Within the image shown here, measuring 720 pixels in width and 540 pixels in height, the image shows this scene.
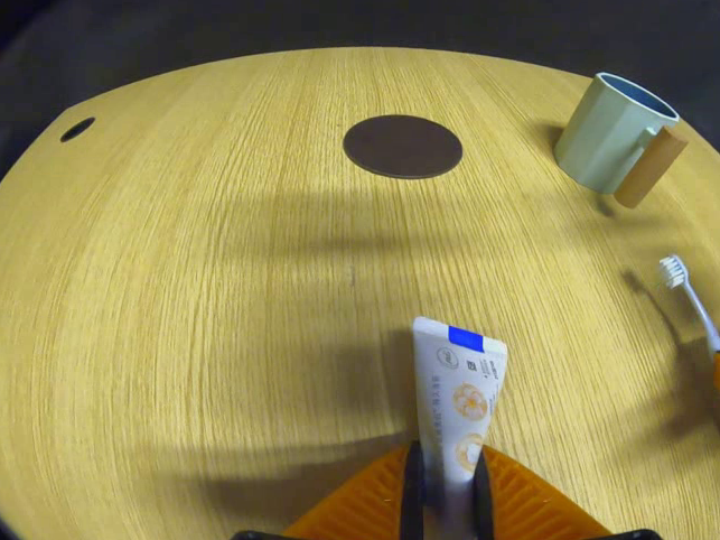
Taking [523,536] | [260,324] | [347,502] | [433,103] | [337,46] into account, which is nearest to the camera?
[523,536]

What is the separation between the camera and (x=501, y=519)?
0.07m

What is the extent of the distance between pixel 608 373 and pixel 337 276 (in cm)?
17.0

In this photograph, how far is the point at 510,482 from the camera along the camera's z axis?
3.34 inches

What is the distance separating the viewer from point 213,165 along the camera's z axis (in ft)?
0.84

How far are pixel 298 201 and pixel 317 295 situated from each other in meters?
0.08

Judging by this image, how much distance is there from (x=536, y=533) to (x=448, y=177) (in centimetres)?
24.5

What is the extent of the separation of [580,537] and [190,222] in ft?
0.87

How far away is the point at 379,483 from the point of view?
3.67 inches

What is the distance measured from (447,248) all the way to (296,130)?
177mm

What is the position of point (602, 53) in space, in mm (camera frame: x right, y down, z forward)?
(322, -383, 345)

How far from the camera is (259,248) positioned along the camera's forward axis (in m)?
0.21

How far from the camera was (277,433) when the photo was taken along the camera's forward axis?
0.493ft

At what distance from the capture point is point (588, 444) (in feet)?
0.45

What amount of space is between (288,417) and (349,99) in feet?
1.01

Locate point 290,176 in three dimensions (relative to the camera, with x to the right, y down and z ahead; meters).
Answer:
(-0.052, -0.075, 0.247)

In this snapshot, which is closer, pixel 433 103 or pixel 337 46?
pixel 433 103

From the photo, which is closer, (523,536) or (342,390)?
(523,536)

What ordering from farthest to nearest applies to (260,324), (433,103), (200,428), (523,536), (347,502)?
(433,103)
(260,324)
(200,428)
(347,502)
(523,536)

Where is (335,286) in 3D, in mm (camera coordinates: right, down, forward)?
(-14, 10, 196)

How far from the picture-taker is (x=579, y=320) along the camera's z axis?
181 millimetres

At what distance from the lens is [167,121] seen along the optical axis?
305mm

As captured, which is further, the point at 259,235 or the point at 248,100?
the point at 248,100
